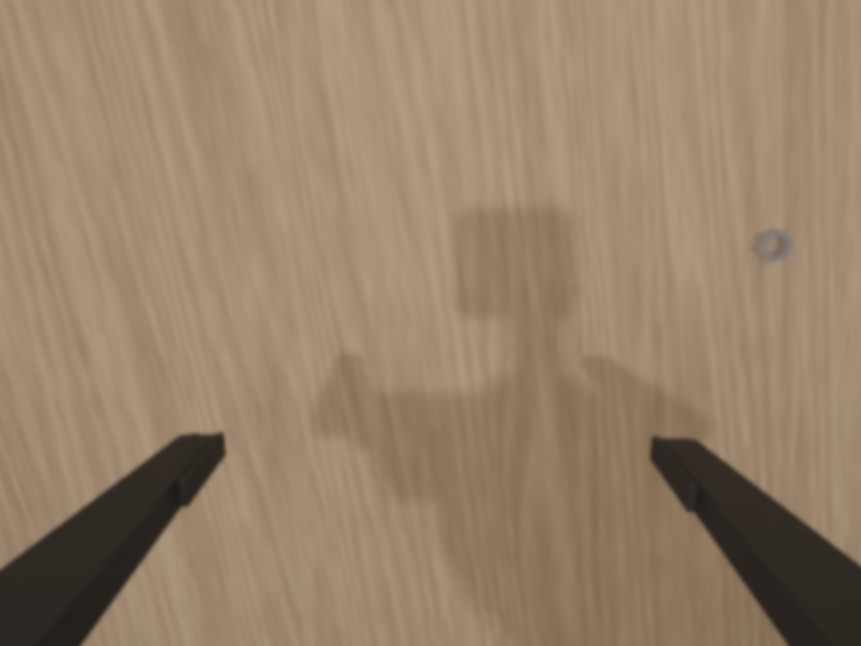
Can you tell me how I should move the hand, sideways, vertically and forward or back, to get to the nut at (777, 251) (meters)?
Answer:
0.113 meters to the right, 0.020 meters up, 0.087 meters forward
How much do the fingers need to go left or right to get in line with the surface at (212, 60) (meters)?
Answer:
0.075 meters to the left
Looking at the image, is the surface at (214, 560) situated on the gripper's left or right?
Answer:
left
How far does the hand have to reach forward to get level with the surface at (212, 60) (meters)?
Answer:
~0.097 meters
What forward distance along the gripper's axis separates the fingertips from the surface at (214, 560) (meters)?
Answer:
~0.092 meters
